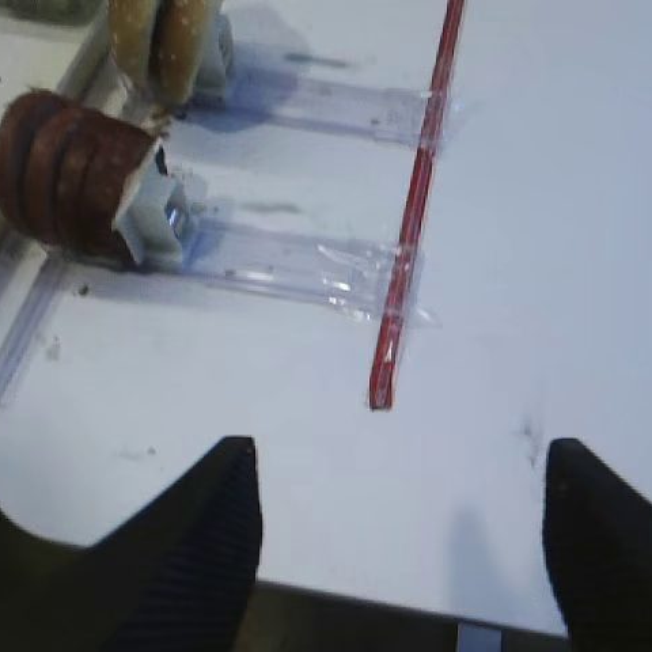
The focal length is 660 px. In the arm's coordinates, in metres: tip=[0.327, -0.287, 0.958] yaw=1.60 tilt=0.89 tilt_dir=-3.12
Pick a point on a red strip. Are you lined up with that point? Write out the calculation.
Red strip: pixel (382, 376)
Spot straight below the gripper: (393, 595)
Gap right in the picture ≈ -0.005 m
Gap up in the picture ≈ 0.092 m
Picture right, in the arm's axes = (cos(yaw), sin(yaw)) = (cos(1.60), sin(1.60)) = (-0.029, 1.000)
Picture up, in the arm's axes = (-sin(yaw), cos(yaw)) = (-1.000, -0.029)
Move = gap right · picture right + gap up · picture up = -0.005 · (-0.029, 1.000) + 0.092 · (-1.000, -0.029) = (-0.092, -0.008) m
Target = tip + move = (0.327, -0.287) + (-0.092, -0.008) = (0.235, -0.295) m
Length of the move = √((-0.092)² + (-0.008)²) = 0.092 m
Lined up (within 0.02 m)? 0.092 ≥ 0.02, so no
